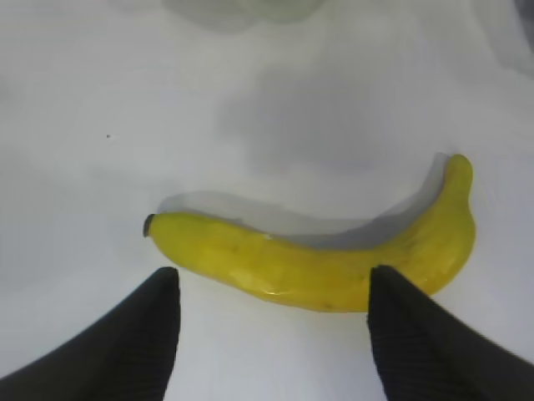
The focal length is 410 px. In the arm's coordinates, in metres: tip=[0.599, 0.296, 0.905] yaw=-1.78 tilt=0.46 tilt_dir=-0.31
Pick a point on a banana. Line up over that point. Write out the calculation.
Banana: pixel (317, 267)
Going straight down, the gripper lands at: (263, 263)
Offset right in the image: about 0.028 m
Offset up in the image: about -0.002 m
Image right, in the arm's axes = (cos(yaw), sin(yaw)) = (cos(-1.78), sin(-1.78)) = (-0.208, -0.978)
Image up, in the arm's axes = (-sin(yaw), cos(yaw)) = (0.978, -0.208)
Move = offset right * image right + offset up * image up = 0.028 * (-0.208, -0.978) + (-0.002) * (0.978, -0.208) = (-0.008, -0.027) m
Target = tip + move = (0.599, 0.296) + (-0.008, -0.027) = (0.591, 0.269) m
Distance to move = sqrt((-0.008)^2 + (-0.027)^2) = 0.028 m
Lined up before moving (within 0.02 m)? 0.028 >= 0.02, so no
